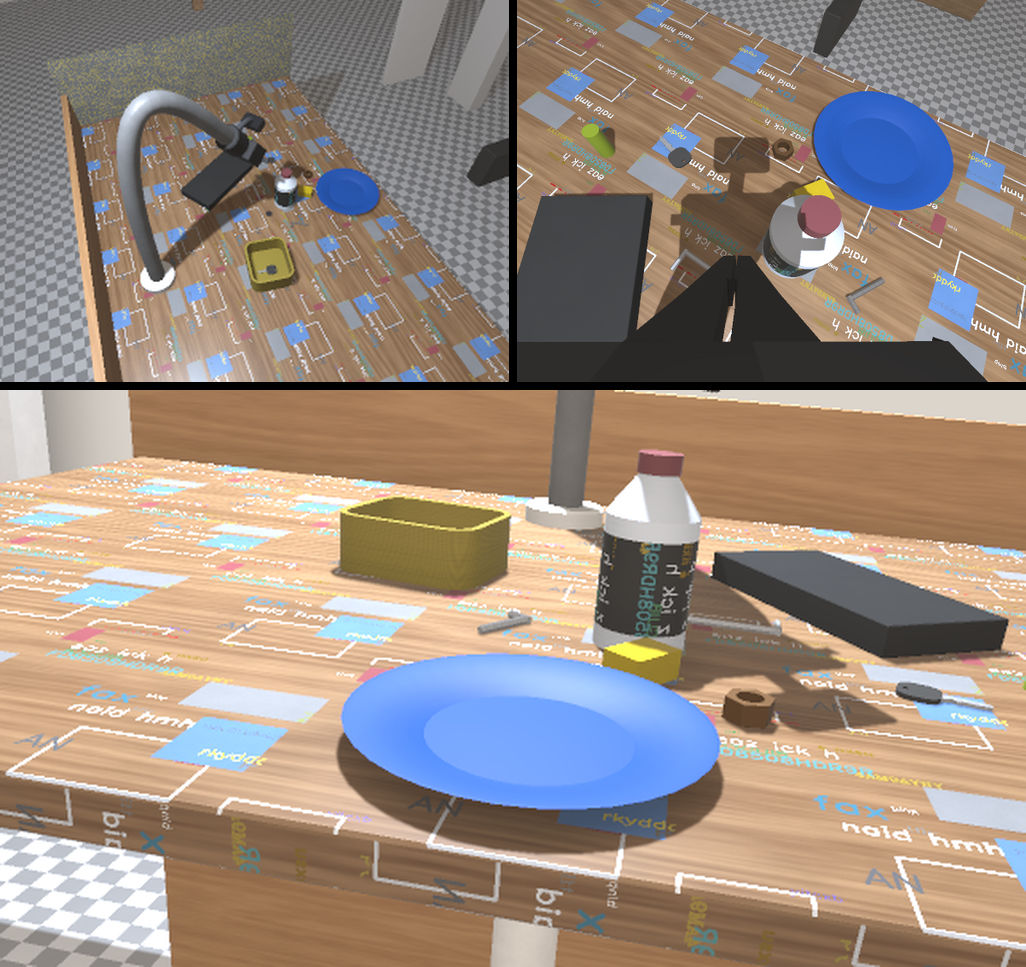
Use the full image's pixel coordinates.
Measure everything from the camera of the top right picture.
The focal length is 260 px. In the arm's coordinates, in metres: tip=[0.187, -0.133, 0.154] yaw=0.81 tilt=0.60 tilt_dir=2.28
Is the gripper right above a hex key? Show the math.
Hex key: pixel (692, 258)
Going straight down, the gripper lands at: (737, 289)
Gap right in the picture ≈ -0.052 m
Gap up in the picture ≈ 0.033 m
Picture right, in the arm's axes = (cos(yaw), sin(yaw)) = (cos(0.81), sin(0.81)) = (0.689, 0.724)
Picture up, in the arm's axes = (-sin(yaw), cos(yaw)) = (-0.724, 0.689)
Move = gap right × picture right + gap up × picture up = -0.052 × (0.689, 0.724) + 0.033 × (-0.724, 0.689) = (-0.060, -0.015) m
Target = tip + move = (0.187, -0.133) + (-0.060, -0.015) = (0.127, -0.148) m
Distance to move = √((-0.060)² + (-0.015)²) = 0.062 m
Lined up (within 0.02 m)? 0.062 ≥ 0.02, so no
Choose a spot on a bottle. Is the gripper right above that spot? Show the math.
Bottle: pixel (802, 235)
Going straight down, the gripper lands at: (737, 289)
Gap right in the picture ≈ 0.050 m
Gap up in the picture ≈ 0.031 m
Picture right, in the arm's axes = (cos(yaw), sin(yaw)) = (cos(0.81), sin(0.81)) = (0.689, 0.724)
Picture up, in the arm's axes = (-sin(yaw), cos(yaw)) = (-0.724, 0.689)
Move = gap right × picture right + gap up × picture up = 0.050 × (0.689, 0.724) + 0.031 × (-0.724, 0.689) = (0.012, 0.058) m
Target = tip + move = (0.187, -0.133) + (0.012, 0.058) = (0.199, -0.075) m
Distance to move = √(0.012² + 0.058²) = 0.059 m
Lined up (within 0.02 m)? 0.059 ≥ 0.02, so no
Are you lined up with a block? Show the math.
Block: pixel (815, 189)
Going straight down, the gripper lands at: (737, 289)
Gap right in the picture ≈ 0.094 m
Gap up in the picture ≈ 0.114 m
Picture right, in the arm's axes = (cos(yaw), sin(yaw)) = (cos(0.81), sin(0.81)) = (0.689, 0.724)
Picture up, in the arm's axes = (-sin(yaw), cos(yaw)) = (-0.724, 0.689)
Move = gap right × picture right + gap up × picture up = 0.094 × (0.689, 0.724) + 0.114 × (-0.724, 0.689) = (-0.018, 0.147) m
Target = tip + move = (0.187, -0.133) + (-0.018, 0.147) = (0.169, 0.014) m
Distance to move = √((-0.018)² + 0.147²) = 0.148 m
Lined up (within 0.02 m)? 0.148 ≥ 0.02, so no
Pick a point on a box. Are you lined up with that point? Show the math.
Box: pixel (580, 271)
Going straight down, the gripper lands at: (737, 289)
Gap right in the picture ≈ -0.160 m
Gap up in the picture ≈ 0.016 m
Picture right, in the arm's axes = (cos(yaw), sin(yaw)) = (cos(0.81), sin(0.81)) = (0.689, 0.724)
Picture up, in the arm's axes = (-sin(yaw), cos(yaw)) = (-0.724, 0.689)
Move = gap right × picture right + gap up × picture up = -0.160 × (0.689, 0.724) + 0.016 × (-0.724, 0.689) = (-0.122, -0.105) m
Target = tip + move = (0.187, -0.133) + (-0.122, -0.105) = (0.065, -0.238) m
Distance to move = √((-0.122)² + (-0.105)²) = 0.161 m
Lined up (within 0.02 m)? 0.161 ≥ 0.02, so no
